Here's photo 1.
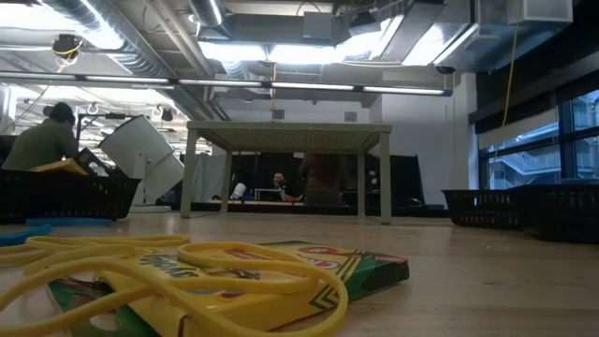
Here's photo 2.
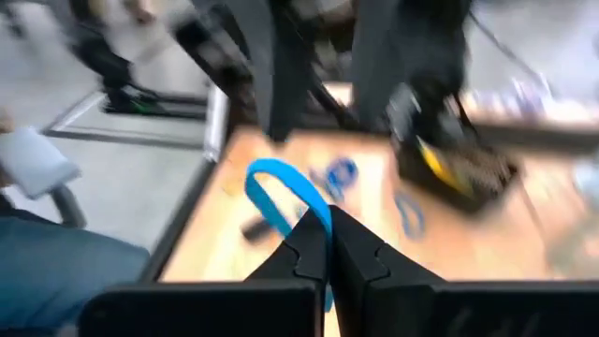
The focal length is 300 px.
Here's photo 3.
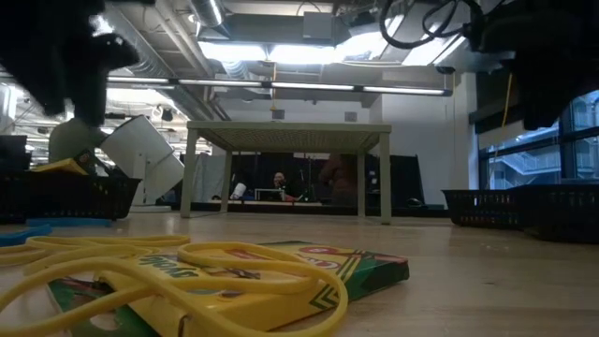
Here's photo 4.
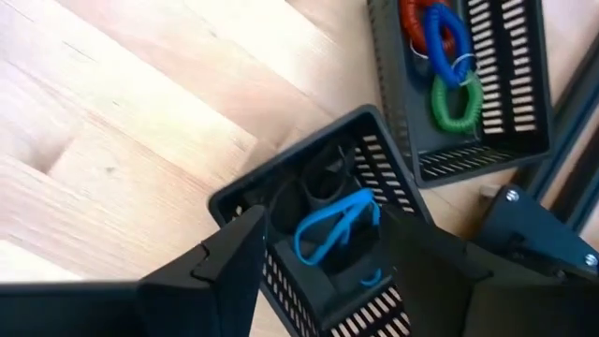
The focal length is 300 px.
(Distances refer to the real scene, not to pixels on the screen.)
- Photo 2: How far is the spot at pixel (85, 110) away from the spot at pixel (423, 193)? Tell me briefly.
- The distance is about 8.5 ft.
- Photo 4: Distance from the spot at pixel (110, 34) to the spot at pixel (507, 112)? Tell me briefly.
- Estimated: 0.9 ft.
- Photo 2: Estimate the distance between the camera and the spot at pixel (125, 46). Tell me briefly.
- The spot at pixel (125, 46) sits about 10.6 ft away.
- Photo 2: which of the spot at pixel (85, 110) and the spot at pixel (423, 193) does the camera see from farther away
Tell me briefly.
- the spot at pixel (85, 110)
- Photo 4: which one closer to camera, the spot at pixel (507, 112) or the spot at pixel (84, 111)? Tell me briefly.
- I'd say the spot at pixel (84, 111).
